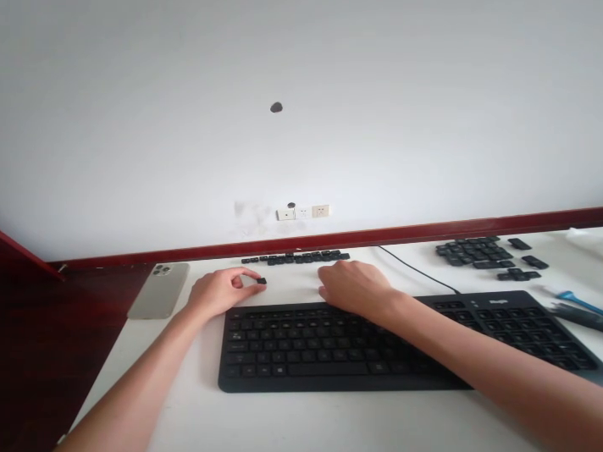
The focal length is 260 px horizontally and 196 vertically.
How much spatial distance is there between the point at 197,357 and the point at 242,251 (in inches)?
52.34

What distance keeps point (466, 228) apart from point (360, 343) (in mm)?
1349

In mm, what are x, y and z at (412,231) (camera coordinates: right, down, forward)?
(545, 47, 1458)

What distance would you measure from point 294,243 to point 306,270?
1.064 m

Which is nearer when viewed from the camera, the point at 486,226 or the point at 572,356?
the point at 572,356

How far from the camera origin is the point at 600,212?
76.41 inches

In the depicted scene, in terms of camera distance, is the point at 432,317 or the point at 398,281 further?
the point at 398,281

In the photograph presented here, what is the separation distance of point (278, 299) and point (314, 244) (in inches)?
45.81

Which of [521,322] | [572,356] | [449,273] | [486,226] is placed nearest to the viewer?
[572,356]

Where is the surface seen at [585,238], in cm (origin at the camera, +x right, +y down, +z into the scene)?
(46.2, 3.4, 52.9)

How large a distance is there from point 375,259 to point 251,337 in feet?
0.927

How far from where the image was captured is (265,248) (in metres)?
1.578

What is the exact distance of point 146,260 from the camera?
5.531 ft

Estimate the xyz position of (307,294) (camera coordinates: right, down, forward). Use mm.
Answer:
(9, 149, 424)

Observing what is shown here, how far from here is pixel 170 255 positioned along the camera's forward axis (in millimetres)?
1692

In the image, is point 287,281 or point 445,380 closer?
point 445,380

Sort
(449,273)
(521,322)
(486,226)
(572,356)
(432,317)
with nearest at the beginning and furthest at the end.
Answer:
1. (432,317)
2. (572,356)
3. (521,322)
4. (449,273)
5. (486,226)

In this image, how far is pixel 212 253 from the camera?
5.375 ft

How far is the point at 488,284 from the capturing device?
1.449 feet

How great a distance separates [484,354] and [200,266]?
461 millimetres

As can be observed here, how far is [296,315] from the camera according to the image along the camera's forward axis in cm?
37.9

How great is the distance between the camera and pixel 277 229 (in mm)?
1461

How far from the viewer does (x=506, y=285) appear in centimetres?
44.3
